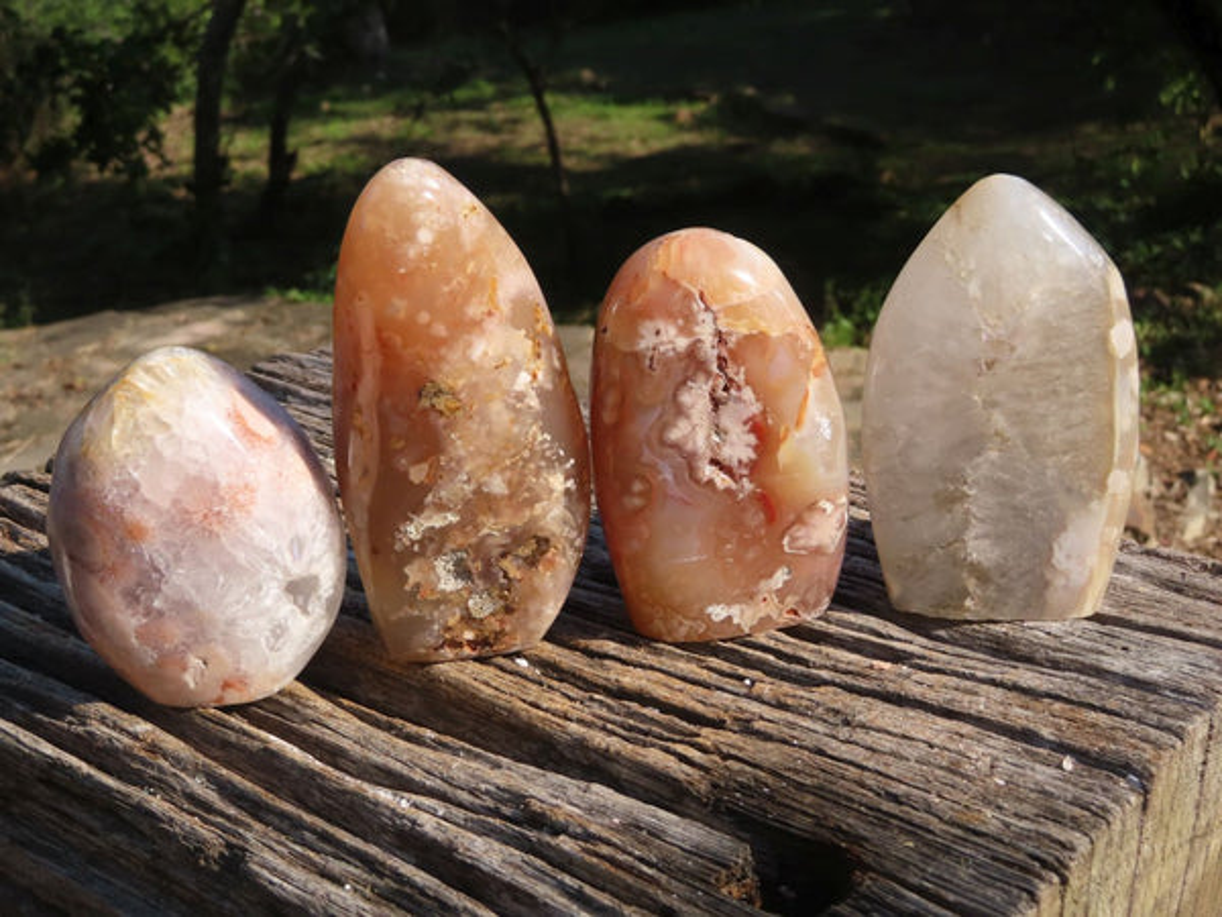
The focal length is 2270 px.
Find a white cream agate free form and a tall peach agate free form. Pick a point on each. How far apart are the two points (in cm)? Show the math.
White cream agate free form: pixel (1001, 412), depth: about 52.7 cm
Tall peach agate free form: pixel (453, 424), depth: about 51.5 cm
Difference in the image plane: about 12.7 cm
Depth difference = 52.7 - 51.5 = 1.2 cm
Straight-line distance = sqrt(difference in the image plane^2 + depth difference^2) = sqrt(12.7^2 + 1.2^2) = 12.8 cm
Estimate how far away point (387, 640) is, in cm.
53.9
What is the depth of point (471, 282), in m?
0.511
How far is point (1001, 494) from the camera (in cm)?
53.4
